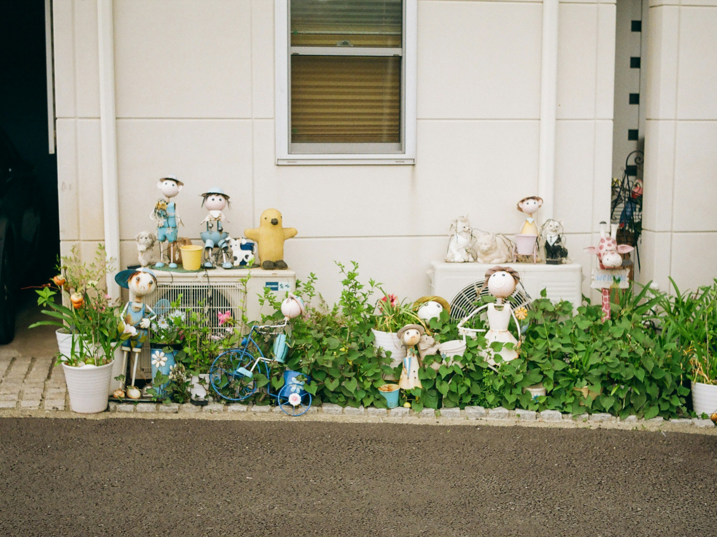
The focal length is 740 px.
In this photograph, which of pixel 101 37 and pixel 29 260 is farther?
pixel 29 260

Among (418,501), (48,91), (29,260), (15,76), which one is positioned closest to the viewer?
(418,501)

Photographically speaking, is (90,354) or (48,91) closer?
(90,354)

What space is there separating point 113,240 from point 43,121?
6.10 metres

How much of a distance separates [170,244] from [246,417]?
1431mm

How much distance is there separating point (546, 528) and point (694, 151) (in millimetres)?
3891

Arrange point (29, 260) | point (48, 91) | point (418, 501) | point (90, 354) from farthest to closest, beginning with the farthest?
point (29, 260)
point (48, 91)
point (90, 354)
point (418, 501)

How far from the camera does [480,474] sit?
3.86m

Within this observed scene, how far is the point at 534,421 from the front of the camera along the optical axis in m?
4.64

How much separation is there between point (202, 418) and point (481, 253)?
2396mm

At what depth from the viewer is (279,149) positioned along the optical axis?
5.57 m

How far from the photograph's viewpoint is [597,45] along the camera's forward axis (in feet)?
19.0

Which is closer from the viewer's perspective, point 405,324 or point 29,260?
point 405,324

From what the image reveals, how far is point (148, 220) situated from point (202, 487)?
2514mm

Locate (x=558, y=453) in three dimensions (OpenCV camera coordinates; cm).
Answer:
(111, 103, 414)

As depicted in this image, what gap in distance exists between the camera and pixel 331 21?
5673mm

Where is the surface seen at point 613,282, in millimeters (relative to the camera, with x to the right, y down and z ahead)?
(1798, 102, 5257)

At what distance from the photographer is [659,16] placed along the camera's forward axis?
5884 millimetres

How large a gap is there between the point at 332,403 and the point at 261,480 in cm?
109

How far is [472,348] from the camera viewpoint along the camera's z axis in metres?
4.76

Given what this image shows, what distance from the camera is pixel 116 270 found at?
5387mm

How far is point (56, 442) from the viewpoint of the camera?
414 centimetres

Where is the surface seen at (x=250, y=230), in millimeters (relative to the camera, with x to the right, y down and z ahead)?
(-773, -271, 5273)
